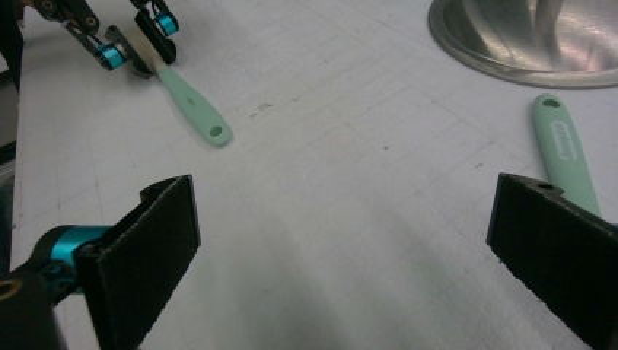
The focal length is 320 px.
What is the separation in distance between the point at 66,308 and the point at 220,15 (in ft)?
0.854

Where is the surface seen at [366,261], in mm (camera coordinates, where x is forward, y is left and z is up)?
(132, -24, -36)

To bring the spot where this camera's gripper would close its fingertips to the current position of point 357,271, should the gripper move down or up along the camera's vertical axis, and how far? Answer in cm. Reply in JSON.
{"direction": "down", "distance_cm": 3.3}

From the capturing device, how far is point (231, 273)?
5.50 inches

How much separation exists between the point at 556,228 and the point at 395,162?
0.305 ft

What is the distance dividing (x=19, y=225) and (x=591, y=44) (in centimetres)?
33.8

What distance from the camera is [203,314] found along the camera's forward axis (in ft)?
0.431

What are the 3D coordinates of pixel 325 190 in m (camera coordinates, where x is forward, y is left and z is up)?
(0.157, -0.008, -0.008)

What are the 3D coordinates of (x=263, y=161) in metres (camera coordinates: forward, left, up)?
(0.176, 0.025, 0.007)

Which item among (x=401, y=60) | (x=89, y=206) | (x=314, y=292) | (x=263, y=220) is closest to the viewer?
(x=314, y=292)

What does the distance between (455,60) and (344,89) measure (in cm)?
7.1

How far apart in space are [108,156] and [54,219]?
4.7cm

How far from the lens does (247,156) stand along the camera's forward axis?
18.0 cm

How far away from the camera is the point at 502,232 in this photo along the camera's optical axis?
85mm

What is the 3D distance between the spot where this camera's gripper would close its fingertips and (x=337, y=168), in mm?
52

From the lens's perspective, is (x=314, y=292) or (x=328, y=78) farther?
(x=328, y=78)

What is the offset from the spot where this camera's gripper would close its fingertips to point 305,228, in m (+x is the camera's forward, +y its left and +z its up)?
(0.034, 0.011, -0.018)

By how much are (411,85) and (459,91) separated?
0.089 ft

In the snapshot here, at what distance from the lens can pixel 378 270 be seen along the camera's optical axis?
0.129m

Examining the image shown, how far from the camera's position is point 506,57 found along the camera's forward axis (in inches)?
7.27

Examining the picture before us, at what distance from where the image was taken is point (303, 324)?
0.400 feet

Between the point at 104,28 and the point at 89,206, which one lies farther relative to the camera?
the point at 104,28

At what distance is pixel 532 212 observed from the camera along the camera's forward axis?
0.074 m

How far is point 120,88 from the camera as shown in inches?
9.83

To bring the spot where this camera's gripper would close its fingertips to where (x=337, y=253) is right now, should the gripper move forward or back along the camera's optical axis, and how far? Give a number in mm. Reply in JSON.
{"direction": "forward", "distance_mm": 24}

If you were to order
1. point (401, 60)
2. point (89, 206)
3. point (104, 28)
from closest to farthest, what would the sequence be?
point (89, 206), point (401, 60), point (104, 28)

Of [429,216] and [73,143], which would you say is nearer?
[429,216]
